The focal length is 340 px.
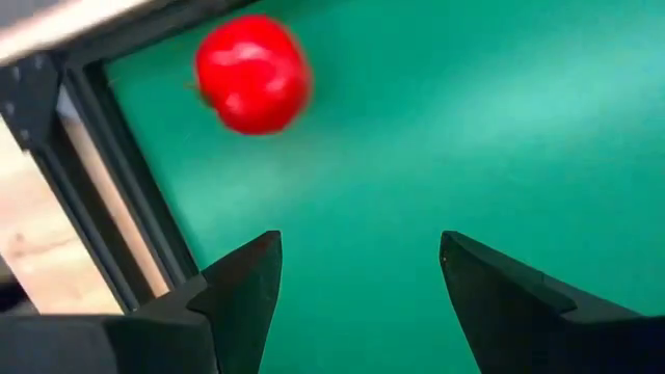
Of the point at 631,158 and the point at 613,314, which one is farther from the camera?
the point at 631,158

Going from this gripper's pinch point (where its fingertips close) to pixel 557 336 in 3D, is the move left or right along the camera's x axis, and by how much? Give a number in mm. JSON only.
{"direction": "right", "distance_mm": 30}

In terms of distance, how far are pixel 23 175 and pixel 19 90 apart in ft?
0.25

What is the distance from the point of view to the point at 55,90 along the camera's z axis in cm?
23.7

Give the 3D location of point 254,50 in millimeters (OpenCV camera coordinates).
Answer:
(-42, -72, 174)

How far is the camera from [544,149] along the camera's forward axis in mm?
228

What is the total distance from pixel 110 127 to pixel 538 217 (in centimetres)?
32.1

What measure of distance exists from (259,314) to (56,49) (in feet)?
0.85

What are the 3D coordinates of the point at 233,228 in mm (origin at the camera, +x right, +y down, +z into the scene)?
(-83, 31, 276)

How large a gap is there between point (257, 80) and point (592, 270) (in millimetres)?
273

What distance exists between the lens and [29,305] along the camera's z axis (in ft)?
1.08

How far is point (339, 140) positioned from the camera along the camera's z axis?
244mm

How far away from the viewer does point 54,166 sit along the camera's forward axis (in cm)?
26.0

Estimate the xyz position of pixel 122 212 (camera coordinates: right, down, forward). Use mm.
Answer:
(-175, 19, 276)

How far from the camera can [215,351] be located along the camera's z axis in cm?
6.1

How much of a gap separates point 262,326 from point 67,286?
0.32 metres

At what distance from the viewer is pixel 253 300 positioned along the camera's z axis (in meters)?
0.08

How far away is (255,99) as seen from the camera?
18.1cm

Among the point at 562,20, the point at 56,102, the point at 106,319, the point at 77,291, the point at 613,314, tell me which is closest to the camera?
the point at 106,319

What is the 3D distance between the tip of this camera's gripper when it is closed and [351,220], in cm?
15.2

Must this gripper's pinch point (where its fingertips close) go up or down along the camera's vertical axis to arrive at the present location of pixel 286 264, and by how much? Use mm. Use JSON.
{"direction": "down", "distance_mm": 43}

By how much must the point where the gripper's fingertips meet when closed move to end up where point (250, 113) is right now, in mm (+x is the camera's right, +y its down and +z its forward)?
(-56, -61, 74)

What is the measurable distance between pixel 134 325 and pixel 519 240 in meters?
0.27

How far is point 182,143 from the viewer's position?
259 millimetres

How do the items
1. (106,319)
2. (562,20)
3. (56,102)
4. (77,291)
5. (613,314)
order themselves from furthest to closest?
(77,291) > (56,102) > (562,20) > (613,314) > (106,319)

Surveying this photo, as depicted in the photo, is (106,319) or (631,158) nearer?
(106,319)

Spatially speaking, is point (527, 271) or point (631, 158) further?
point (631, 158)
